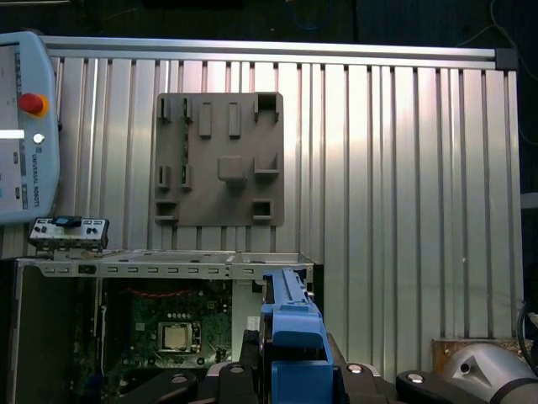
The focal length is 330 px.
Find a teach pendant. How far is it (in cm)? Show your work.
Position in the image: (25, 127)
Edge pixels: (29, 32), (29, 220)
Span in the image = 220 - 32 = 188 px
Real span ~ 29.1 cm
Depth = focal length * real span / span in the image = 330 * 29.1 / 188 = 51.1 cm
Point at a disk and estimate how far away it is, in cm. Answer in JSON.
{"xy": [292, 333], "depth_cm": 11.4}
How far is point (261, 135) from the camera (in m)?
0.539
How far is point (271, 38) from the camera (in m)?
1.394
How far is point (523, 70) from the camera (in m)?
1.414
